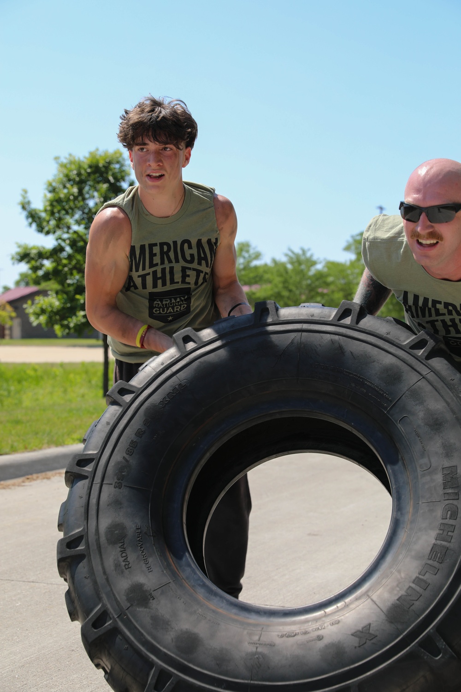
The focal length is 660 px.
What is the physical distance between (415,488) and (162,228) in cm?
159

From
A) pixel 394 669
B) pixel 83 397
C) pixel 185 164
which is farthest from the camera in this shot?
pixel 83 397

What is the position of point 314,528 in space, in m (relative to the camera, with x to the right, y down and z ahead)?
(0.58, 1.27, 4.58)

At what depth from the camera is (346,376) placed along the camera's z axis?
213cm

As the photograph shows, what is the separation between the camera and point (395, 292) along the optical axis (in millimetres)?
2691

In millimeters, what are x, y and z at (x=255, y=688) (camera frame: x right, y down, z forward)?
(65, 881, 1697)

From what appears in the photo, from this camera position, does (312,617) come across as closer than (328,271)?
Yes

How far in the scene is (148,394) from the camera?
2254 mm

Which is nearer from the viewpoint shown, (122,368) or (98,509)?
(98,509)

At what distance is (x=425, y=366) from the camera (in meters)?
2.05

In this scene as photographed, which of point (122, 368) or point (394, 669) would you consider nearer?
point (394, 669)

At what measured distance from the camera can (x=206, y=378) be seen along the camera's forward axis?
2.24 meters

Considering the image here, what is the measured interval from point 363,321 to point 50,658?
1.92 m

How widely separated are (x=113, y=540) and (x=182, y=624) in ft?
1.11

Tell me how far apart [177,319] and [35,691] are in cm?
160

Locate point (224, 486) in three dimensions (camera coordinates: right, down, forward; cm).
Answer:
(-2, 57, 265)

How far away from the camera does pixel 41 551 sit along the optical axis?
409 centimetres

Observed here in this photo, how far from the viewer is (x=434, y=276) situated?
8.13 feet

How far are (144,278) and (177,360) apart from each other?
760 mm

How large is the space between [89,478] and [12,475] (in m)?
4.32

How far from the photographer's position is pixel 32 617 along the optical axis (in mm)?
3158

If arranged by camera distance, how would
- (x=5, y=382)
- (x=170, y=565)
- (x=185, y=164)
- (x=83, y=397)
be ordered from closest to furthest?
(x=170, y=565) → (x=185, y=164) → (x=83, y=397) → (x=5, y=382)

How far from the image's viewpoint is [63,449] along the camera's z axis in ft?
23.1
